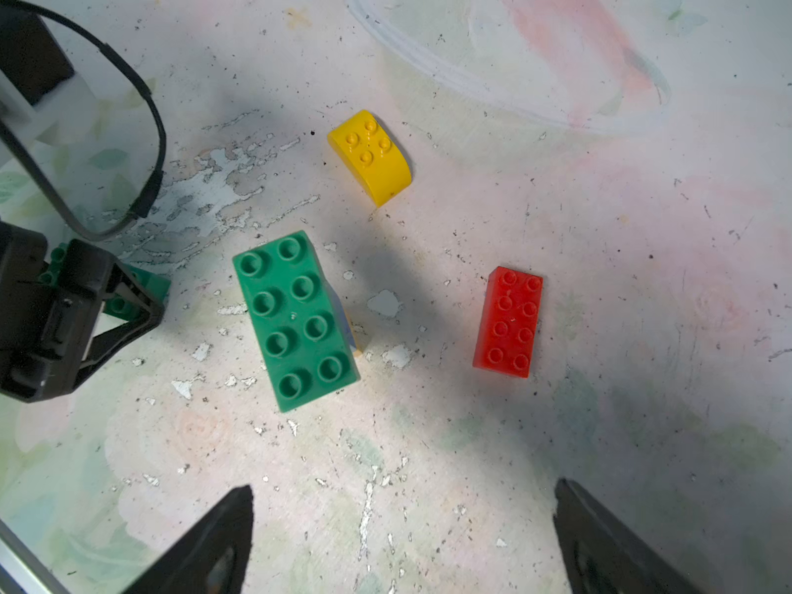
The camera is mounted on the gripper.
Tell me whether the green brick at [297, 318] is left or right of the end effector. The green brick at [297, 318] is positioned to the gripper's left.
Move the jaws to point at the yellow brick at [360, 141]: how far each way? Depth aside, aligning with the yellow brick at [360, 141] needs a move of 1.1 inches left and 3.1 inches up.
How far must the jaws travel forward to reach the level of the yellow brick at [360, 141]? Depth-wise, along the approach, the yellow brick at [360, 141] lies in front of the fingers by 7.8 inches.
In the wrist-mounted camera's picture, how far above or below the tool's aim does the green brick at [297, 318] appear? For the arm to point straight at the green brick at [297, 318], its up/down shift in the gripper's own frame is 0.9 inches up.
In the direction the gripper is pointing, how far off is the green brick at [297, 318]? The axial distance from the jaws to the green brick at [297, 318] is 2.2 inches.
